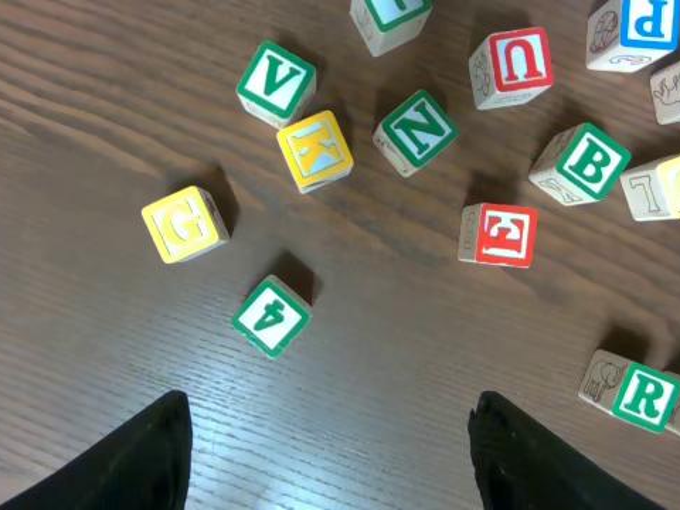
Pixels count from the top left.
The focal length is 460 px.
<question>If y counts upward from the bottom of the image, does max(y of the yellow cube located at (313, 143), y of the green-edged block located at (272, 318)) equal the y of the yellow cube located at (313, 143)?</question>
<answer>yes</answer>
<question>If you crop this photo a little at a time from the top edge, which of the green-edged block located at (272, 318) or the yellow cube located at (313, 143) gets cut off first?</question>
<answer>the yellow cube</answer>
